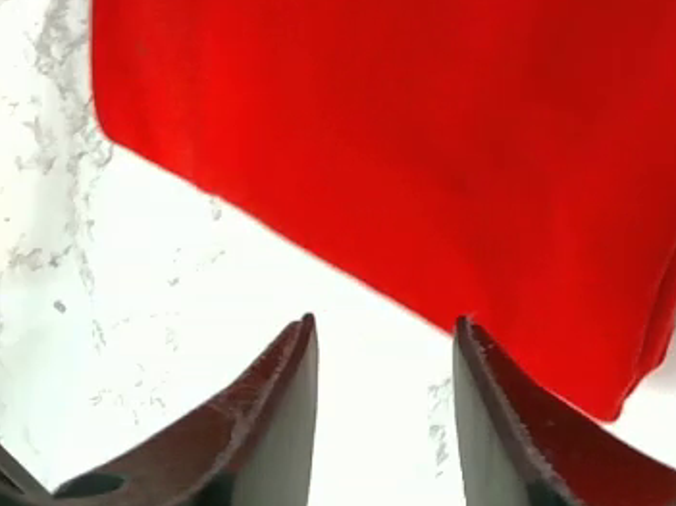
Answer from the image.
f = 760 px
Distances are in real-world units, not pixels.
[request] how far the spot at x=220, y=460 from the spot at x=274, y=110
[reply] It's about 0.181 meters.
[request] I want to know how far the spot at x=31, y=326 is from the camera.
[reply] It's about 0.444 meters away.
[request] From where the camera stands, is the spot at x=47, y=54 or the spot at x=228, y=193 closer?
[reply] Closer: the spot at x=228, y=193
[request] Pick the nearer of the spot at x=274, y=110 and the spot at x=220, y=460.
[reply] The spot at x=220, y=460 sits closer.
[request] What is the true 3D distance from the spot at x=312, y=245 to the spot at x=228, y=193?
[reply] approx 0.043 meters
